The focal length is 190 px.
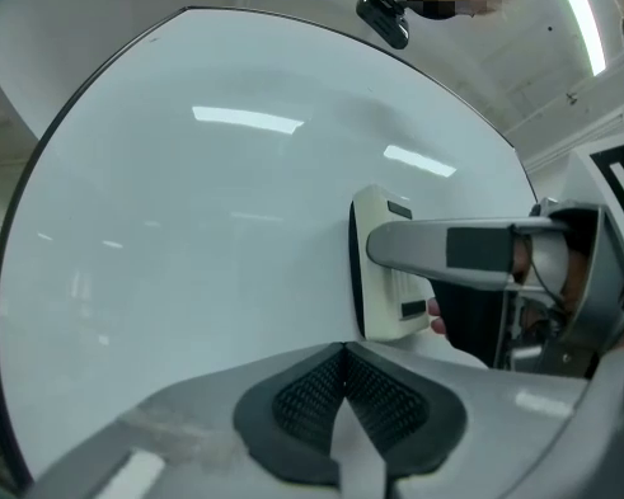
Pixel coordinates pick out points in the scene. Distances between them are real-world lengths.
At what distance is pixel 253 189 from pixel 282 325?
130 mm

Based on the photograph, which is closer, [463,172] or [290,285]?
[290,285]

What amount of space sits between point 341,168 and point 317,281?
0.13m

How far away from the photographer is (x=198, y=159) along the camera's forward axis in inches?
6.78

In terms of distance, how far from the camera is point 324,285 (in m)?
0.18

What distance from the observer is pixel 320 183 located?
0.658 feet

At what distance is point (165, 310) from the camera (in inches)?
5.57

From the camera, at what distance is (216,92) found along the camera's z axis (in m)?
0.19

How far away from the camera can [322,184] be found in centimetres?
20.1

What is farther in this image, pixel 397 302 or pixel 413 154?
pixel 413 154

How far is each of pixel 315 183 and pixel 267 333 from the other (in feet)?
0.51

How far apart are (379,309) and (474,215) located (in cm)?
28.0

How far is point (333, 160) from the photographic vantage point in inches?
8.28

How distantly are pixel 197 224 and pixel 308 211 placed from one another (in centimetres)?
10.5

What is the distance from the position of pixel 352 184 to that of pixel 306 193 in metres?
0.06

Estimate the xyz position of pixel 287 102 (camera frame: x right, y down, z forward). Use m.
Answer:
(-0.036, -0.190, 0.211)

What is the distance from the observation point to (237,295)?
0.524ft

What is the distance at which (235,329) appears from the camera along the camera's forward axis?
15.3cm

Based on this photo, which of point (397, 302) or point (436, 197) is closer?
point (397, 302)

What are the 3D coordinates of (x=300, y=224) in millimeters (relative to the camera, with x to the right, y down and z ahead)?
(-11, -25, 186)

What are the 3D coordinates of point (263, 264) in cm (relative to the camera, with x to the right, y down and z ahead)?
(-4.3, 1.4, 17.0)
